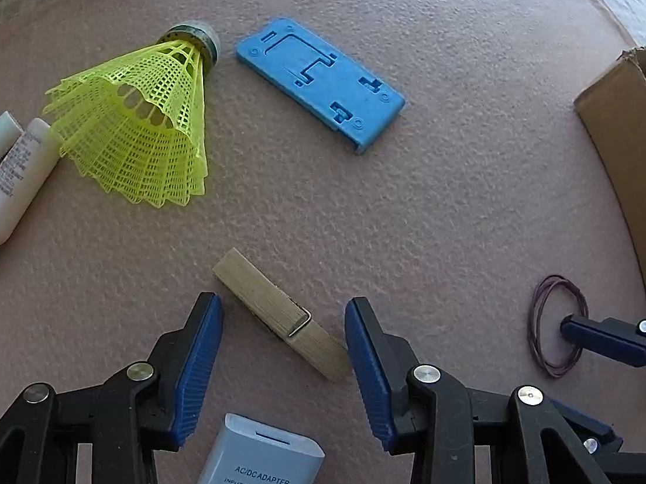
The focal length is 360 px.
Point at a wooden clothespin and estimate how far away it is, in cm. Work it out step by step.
Position in the image: (281, 322)
Edge pixels: (272, 331), (296, 303)
Apparent size = √((296 - 272)² + (331 - 303)²) = 37 px
Physical size ≈ 1.2 cm
Depth = focal length · physical size / apparent size = 360 · 1.2 / 37 = 11.7 cm
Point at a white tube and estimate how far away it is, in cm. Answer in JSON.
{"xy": [9, 190], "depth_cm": 11.0}
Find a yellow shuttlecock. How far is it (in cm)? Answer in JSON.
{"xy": [141, 119], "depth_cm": 13.9}
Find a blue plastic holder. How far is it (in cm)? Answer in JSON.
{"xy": [319, 81], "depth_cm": 15.3}
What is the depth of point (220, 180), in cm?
14.0
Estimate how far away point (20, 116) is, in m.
0.14
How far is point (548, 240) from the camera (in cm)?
15.2
